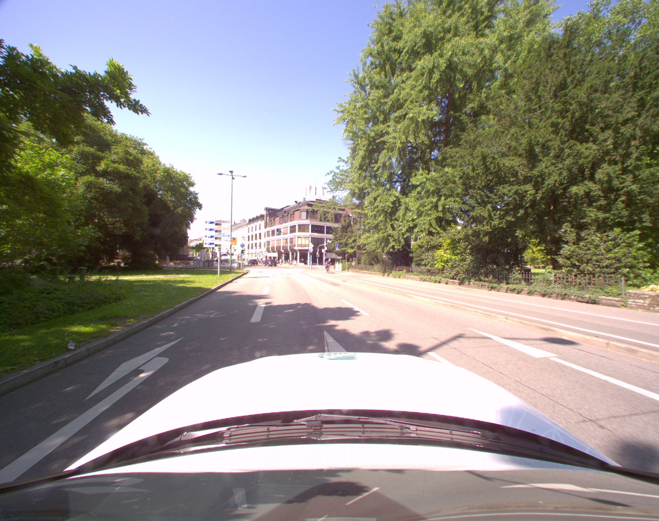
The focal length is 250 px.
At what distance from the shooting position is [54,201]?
5684 millimetres

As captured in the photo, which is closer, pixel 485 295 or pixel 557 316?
pixel 557 316

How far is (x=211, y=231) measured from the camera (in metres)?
21.0

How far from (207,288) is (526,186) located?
48.5 ft

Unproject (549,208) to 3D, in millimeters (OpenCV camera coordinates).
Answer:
(9867, -2294, 11280)

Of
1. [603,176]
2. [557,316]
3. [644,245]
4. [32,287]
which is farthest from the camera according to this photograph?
[644,245]

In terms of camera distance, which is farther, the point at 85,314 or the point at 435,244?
the point at 435,244

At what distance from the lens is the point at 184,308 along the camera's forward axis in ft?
26.8

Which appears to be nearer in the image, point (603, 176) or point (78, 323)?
point (78, 323)

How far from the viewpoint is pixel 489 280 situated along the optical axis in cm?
1282

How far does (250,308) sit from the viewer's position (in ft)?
26.8

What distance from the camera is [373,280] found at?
19.1 m

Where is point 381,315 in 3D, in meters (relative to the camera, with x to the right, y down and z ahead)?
(1.34, 1.57, 6.98)

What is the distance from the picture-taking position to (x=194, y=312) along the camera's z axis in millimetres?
7605

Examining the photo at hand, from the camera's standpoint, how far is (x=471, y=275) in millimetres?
13701

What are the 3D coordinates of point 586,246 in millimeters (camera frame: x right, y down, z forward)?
(9183, -453, 8987)

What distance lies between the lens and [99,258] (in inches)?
899

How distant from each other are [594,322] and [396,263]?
16330 mm

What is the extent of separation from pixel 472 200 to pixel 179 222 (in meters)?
26.8

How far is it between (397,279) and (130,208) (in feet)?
69.0

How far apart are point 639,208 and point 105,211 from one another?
2820 cm

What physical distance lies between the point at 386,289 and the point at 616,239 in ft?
28.6

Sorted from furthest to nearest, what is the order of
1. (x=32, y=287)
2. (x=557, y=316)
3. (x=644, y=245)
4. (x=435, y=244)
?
1. (x=435, y=244)
2. (x=644, y=245)
3. (x=32, y=287)
4. (x=557, y=316)
